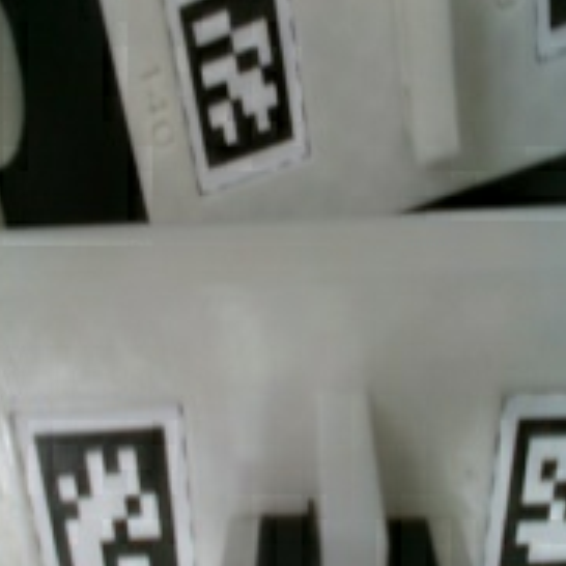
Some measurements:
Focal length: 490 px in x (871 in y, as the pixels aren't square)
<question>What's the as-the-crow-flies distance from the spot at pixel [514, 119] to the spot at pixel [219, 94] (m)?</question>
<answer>approximately 0.063m</answer>
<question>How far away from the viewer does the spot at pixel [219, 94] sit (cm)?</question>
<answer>approximately 10.8cm</answer>
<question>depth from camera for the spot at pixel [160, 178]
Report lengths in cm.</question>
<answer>approximately 11.2cm</answer>
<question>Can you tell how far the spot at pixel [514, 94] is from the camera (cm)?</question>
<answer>approximately 10.2cm</answer>
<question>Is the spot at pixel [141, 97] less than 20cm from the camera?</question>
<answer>yes</answer>
